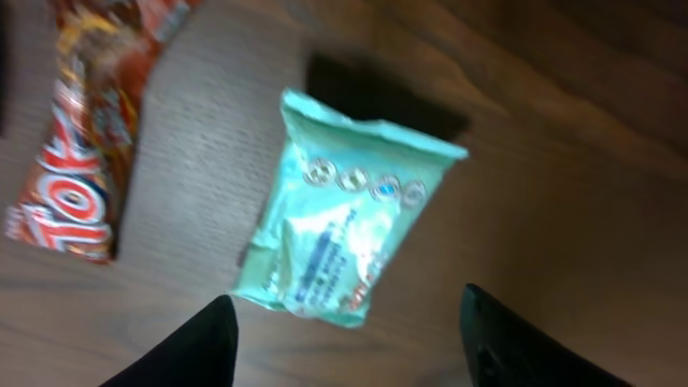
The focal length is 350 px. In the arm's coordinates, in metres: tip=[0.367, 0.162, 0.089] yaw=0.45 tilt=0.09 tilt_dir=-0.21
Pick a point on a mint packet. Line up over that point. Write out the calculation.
Mint packet: pixel (344, 219)
Going straight down, the gripper lands at: (331, 198)
Offset right in the picture ≈ 0.006 m
Offset up in the picture ≈ -0.011 m
Picture right, in the arm's axes = (cos(yaw), sin(yaw)) = (cos(0.45), sin(0.45)) = (0.900, 0.435)
Picture up, in the arm's axes = (-sin(yaw), cos(yaw)) = (-0.435, 0.900)
Move = offset right × picture right + offset up × picture up = 0.006 × (0.900, 0.435) + (-0.011) × (-0.435, 0.900) = (0.010, -0.007) m
Target = tip + move = (0.367, 0.162) + (0.010, -0.007) = (0.377, 0.155) m
Length of the move = √(0.010² + (-0.007)²) = 0.012 m
Lined up to begin with (within 0.02 m)? 0.012 < 0.02, so yes
